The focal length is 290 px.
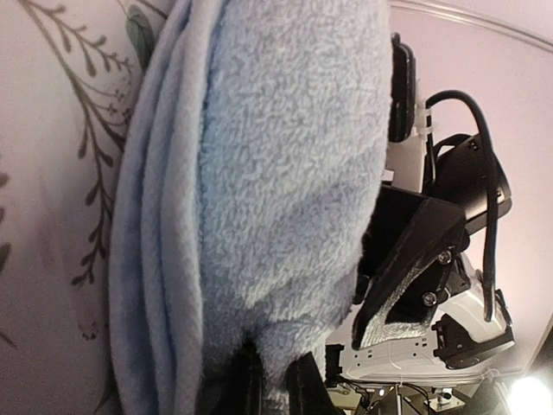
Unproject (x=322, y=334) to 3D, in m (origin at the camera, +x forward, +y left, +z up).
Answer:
(0.082, -0.015, -0.039)

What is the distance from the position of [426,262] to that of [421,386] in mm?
957

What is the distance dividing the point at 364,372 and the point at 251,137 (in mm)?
546

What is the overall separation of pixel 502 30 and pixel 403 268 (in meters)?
0.777

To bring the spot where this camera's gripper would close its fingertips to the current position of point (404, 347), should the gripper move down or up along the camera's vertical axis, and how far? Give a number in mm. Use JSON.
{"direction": "down", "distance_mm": 195}

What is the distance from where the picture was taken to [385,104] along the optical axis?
8.0 cm

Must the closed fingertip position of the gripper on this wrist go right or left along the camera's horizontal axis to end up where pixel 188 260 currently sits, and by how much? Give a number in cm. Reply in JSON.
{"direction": "left", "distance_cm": 1.9}

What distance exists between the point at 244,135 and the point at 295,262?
36 mm

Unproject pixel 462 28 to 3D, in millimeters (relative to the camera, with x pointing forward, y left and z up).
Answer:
(514, -447, 415)

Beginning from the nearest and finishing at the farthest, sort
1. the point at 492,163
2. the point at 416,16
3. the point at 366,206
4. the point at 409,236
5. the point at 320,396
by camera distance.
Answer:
the point at 320,396 < the point at 366,206 < the point at 409,236 < the point at 492,163 < the point at 416,16

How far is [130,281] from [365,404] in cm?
103.9

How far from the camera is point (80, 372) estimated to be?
0.047 metres

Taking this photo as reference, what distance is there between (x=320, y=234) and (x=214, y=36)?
0.060 meters

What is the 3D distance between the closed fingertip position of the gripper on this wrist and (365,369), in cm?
48.4

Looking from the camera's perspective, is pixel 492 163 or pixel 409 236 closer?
pixel 409 236

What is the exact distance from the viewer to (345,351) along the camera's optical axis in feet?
1.671

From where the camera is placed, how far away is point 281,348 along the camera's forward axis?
76 millimetres

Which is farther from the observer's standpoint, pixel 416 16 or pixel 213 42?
pixel 416 16

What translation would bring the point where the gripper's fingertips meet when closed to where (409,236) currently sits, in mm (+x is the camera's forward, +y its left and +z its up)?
(11, -52, 39)

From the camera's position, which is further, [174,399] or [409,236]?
[409,236]

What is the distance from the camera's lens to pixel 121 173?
6.1cm

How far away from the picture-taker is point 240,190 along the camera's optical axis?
0.240 feet

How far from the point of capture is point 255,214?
7.6cm

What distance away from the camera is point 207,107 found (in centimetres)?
6.8

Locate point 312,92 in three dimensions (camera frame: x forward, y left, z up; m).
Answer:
(0.071, -0.010, 0.028)

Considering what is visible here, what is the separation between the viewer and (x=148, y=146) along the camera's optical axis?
0.065 metres

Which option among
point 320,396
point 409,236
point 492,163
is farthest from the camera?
point 492,163
